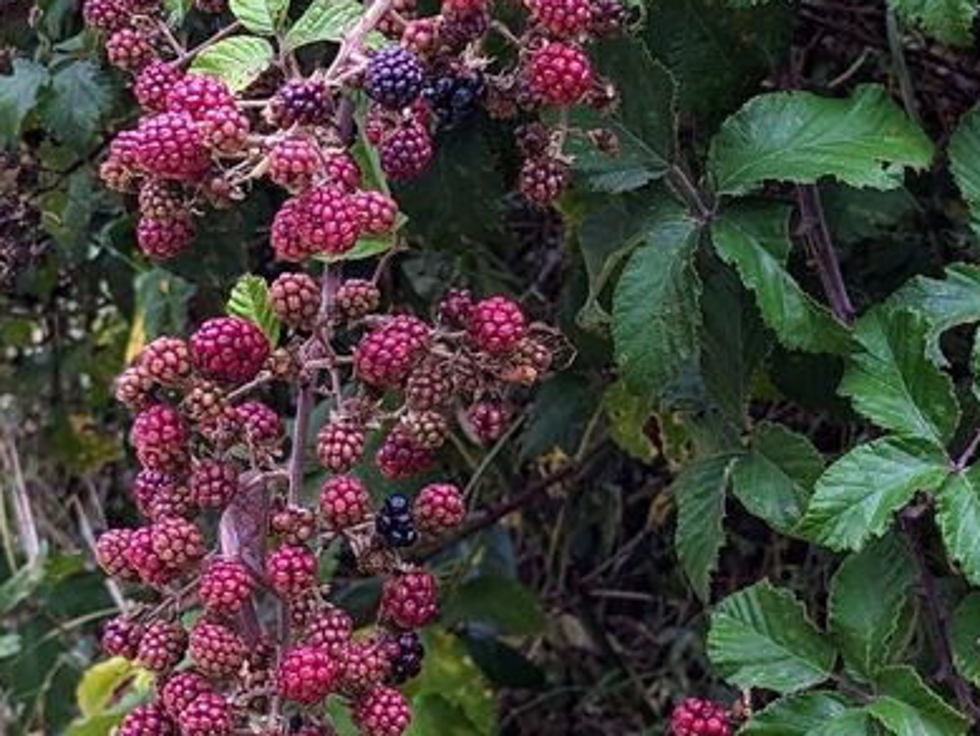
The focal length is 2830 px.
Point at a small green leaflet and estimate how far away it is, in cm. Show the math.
Position in the image: (817, 142)
Opposite edges: (711, 147), (925, 137)
Apparent size = sqrt((925 - 711)**2 + (147 - 137)**2) = 214 px
True size ~ 5.8 cm
Distance from the camera = focal length * true size / apparent size = 2830 * 5.8 / 214 = 76.7 cm
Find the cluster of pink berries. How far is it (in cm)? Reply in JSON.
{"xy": [278, 578], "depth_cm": 66.1}
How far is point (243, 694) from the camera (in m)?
0.669
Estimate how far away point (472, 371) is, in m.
0.697
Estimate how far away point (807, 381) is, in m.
0.806
